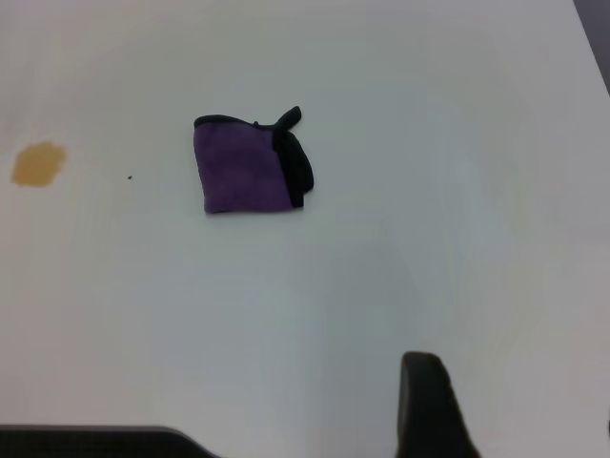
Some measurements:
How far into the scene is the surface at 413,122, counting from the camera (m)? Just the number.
0.617
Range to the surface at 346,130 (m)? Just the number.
0.612
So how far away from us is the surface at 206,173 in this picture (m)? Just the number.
0.569
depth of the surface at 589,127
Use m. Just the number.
0.613
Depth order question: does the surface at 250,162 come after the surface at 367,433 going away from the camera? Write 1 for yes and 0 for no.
1
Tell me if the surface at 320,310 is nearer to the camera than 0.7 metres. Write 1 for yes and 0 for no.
1
